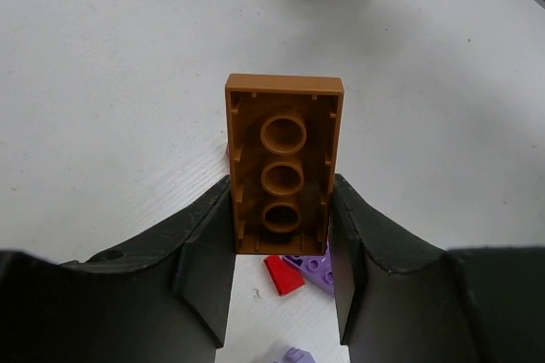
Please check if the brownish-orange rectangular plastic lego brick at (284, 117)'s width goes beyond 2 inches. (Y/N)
N
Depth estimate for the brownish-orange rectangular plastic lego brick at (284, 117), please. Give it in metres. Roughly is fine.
0.11 metres
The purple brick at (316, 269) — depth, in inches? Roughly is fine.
12 inches
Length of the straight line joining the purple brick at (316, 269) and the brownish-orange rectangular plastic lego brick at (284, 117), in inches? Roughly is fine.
8 inches
